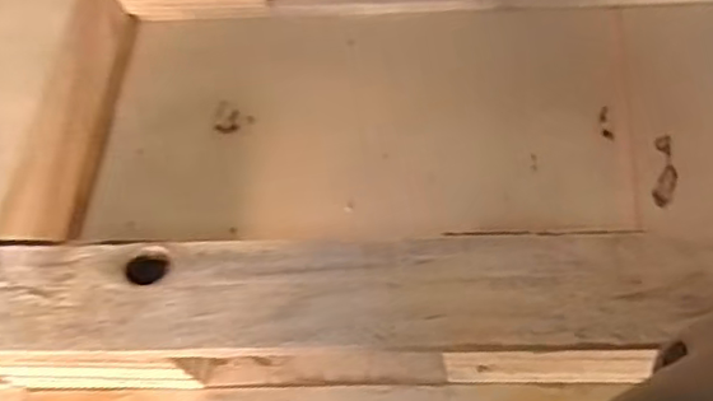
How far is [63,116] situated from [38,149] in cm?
3.1

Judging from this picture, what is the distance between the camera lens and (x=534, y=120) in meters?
0.520

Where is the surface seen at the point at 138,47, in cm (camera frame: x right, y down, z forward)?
(-17.1, -12.3, 59.6)

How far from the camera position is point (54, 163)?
552mm

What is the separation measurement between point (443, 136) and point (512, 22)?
11.3 cm

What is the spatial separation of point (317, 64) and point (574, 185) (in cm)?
22.2

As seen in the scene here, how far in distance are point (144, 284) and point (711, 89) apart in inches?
16.52

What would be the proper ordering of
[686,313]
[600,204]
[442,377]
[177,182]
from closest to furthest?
1. [686,313]
2. [442,377]
3. [600,204]
4. [177,182]

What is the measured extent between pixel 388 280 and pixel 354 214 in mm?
153

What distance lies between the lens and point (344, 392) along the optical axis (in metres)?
0.447

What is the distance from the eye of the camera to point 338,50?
0.571 m

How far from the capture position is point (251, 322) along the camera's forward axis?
0.366 m

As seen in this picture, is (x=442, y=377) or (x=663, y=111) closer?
(x=442, y=377)

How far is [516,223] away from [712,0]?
0.816ft

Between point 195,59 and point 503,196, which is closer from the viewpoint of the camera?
point 503,196

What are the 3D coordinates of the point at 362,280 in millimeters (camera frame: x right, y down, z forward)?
(5, 40, 367)

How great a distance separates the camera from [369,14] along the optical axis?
1.883 ft

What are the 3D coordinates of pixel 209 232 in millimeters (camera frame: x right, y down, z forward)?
(-100, 21, 524)

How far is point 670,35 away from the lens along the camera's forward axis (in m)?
0.534

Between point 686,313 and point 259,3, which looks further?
point 259,3

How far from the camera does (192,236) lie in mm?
528

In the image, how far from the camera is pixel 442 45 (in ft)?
1.821

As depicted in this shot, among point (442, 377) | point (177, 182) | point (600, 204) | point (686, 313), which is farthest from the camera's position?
point (177, 182)
